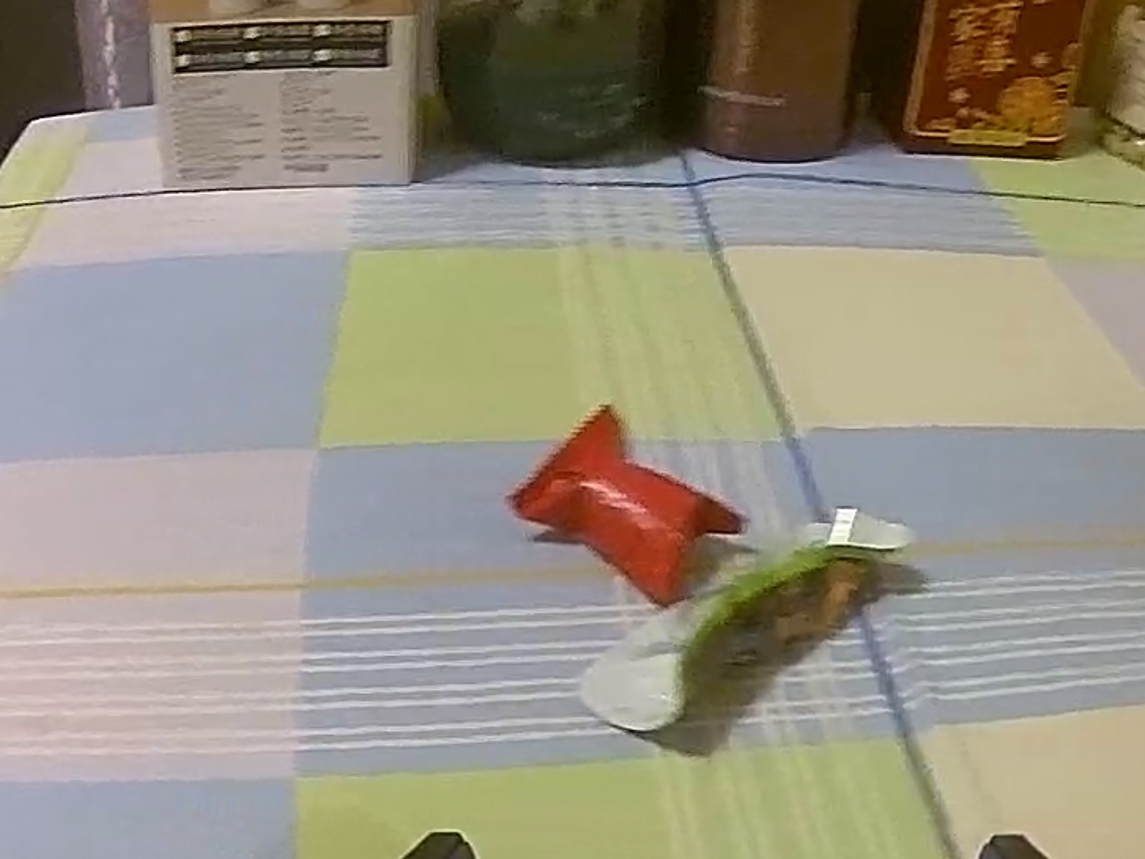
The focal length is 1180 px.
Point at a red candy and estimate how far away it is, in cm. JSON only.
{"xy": [626, 505], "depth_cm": 36.9}
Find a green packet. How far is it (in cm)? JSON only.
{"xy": [764, 623], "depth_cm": 34.7}
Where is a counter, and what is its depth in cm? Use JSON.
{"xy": [166, 363], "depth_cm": 43.3}
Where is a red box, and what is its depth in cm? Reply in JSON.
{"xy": [1008, 24], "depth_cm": 60.4}
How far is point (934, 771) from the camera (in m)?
0.34
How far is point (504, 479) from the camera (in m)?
0.41
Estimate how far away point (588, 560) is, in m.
0.38
